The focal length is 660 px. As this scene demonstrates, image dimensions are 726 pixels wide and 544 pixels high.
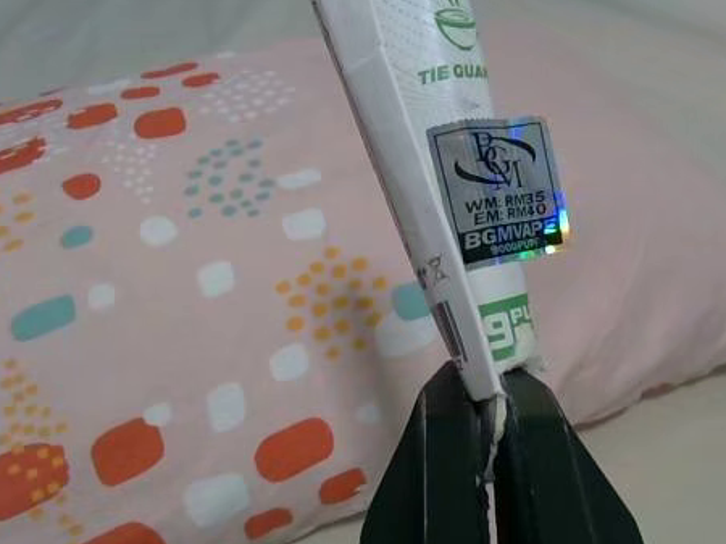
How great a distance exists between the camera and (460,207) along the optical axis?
0.096m

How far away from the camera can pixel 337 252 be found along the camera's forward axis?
0.345m

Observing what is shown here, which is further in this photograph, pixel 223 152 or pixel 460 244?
pixel 223 152

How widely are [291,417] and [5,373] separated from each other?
12.7cm

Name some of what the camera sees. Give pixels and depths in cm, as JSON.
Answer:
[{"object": "tea packet", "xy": [434, 159], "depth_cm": 9.8}]

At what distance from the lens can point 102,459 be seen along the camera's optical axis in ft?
0.976

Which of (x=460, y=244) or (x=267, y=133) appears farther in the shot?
(x=267, y=133)

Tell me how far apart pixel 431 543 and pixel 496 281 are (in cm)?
4.2

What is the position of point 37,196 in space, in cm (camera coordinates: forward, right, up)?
(35.4, -16.6, 3.9)

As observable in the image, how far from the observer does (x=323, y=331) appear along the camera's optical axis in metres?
0.327

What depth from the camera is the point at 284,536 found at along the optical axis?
0.329 metres

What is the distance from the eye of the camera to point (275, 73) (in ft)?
1.421

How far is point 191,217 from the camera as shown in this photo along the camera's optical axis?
0.349 m

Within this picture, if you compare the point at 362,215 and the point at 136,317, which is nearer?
the point at 136,317

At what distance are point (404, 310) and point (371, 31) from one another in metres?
0.245

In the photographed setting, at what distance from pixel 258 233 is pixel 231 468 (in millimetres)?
118

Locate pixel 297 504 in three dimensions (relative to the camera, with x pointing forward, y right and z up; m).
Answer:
(0.316, -0.031, -0.112)

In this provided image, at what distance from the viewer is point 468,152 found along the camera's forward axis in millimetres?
98
